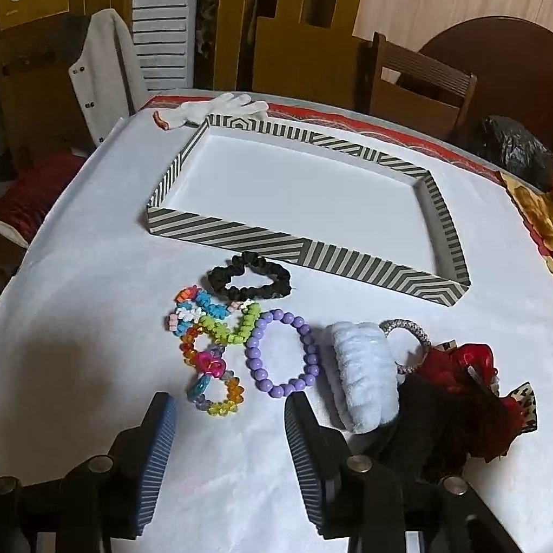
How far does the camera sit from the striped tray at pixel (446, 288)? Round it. 0.28 m
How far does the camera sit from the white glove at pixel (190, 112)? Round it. 0.46 m
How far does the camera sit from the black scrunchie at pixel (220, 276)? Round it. 0.28 m
